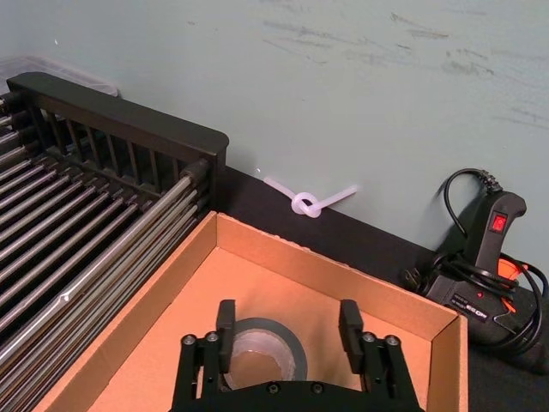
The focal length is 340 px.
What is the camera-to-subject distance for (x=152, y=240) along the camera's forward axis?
0.727ft

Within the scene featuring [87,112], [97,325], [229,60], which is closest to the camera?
[97,325]

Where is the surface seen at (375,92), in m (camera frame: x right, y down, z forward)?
(0.077, -0.093, 0.264)

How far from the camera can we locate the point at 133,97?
0.401 m

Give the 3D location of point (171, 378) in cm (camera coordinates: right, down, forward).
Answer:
(-6.8, 10.7, 21.5)

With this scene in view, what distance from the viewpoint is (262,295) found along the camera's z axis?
0.267m

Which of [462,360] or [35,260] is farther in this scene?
[35,260]

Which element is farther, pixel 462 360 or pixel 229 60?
pixel 229 60

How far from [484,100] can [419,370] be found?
7.63 inches

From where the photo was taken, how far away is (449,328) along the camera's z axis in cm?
23.4

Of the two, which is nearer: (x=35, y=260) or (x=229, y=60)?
(x=35, y=260)

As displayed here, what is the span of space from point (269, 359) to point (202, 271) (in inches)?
3.52

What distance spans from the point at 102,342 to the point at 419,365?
0.209m

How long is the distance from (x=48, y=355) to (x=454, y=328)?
24.1 centimetres

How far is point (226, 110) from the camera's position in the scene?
1.132ft

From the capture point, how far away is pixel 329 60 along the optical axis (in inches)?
10.52

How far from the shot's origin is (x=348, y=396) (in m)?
0.118

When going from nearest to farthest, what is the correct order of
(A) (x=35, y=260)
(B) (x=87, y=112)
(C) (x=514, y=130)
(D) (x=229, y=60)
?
(C) (x=514, y=130) < (A) (x=35, y=260) < (B) (x=87, y=112) < (D) (x=229, y=60)

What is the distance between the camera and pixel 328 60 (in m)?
0.268

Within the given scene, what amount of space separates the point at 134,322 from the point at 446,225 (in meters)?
0.265

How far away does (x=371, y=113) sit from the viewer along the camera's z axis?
276 mm

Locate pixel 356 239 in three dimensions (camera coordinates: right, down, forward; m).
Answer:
(0.077, 0.028, 0.325)

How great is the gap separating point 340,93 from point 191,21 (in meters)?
0.154
